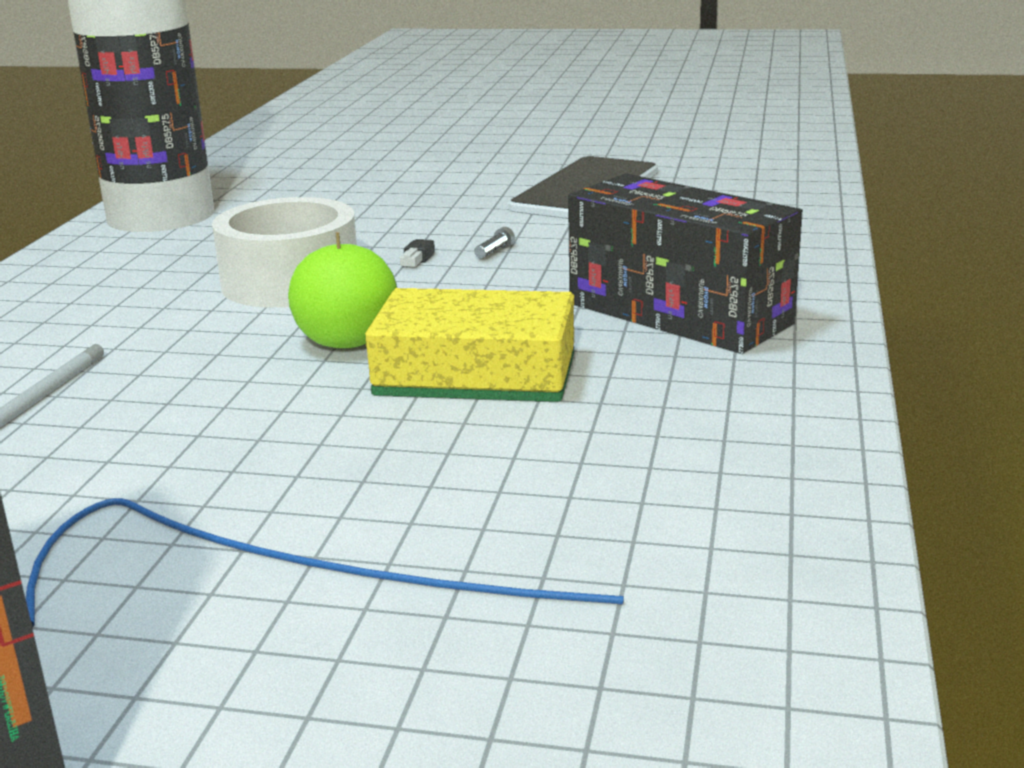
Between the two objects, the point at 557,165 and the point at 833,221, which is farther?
the point at 557,165

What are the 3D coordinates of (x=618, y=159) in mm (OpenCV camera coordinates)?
(96, -203, 1142)

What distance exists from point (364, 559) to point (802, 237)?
515 millimetres

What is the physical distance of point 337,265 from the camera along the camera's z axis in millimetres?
758

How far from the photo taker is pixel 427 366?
0.712 metres

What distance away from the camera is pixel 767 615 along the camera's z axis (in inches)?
20.57

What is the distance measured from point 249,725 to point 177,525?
0.152m

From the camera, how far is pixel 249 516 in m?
0.609

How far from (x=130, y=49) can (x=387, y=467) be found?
486 millimetres

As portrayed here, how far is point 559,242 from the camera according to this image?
0.963 metres

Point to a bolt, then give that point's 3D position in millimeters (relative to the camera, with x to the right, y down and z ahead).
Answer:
(495, 242), at (-12, -105, 936)

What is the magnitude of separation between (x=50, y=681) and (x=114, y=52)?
0.603 meters

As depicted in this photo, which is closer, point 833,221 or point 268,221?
point 268,221

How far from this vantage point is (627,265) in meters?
0.799

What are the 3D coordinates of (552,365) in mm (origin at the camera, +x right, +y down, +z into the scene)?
(22, -10, 701)

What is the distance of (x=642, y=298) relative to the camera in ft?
2.625

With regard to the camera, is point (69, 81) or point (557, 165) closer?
point (557, 165)

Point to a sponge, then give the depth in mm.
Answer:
[472,344], 702 mm

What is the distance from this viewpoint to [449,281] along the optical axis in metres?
0.894
